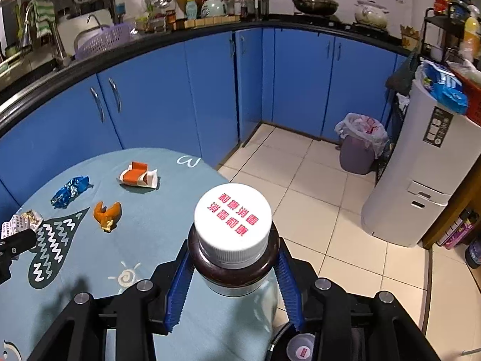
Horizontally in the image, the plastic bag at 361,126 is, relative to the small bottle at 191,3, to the right.
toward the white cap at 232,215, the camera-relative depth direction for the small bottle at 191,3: closer
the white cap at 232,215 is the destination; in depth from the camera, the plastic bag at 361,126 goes closer
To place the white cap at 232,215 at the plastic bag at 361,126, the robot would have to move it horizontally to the right in the image.
